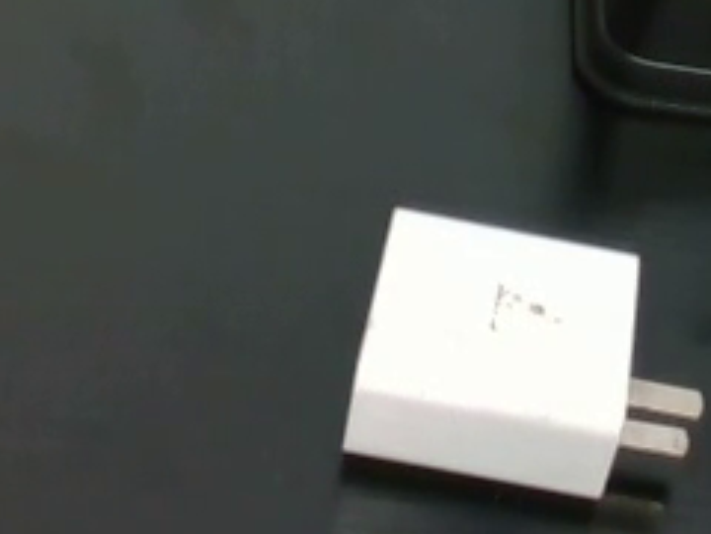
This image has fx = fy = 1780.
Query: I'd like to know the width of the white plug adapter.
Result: 4.9 centimetres.
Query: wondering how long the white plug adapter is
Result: 6.8 centimetres.
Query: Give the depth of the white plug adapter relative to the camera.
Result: 34.7 centimetres.
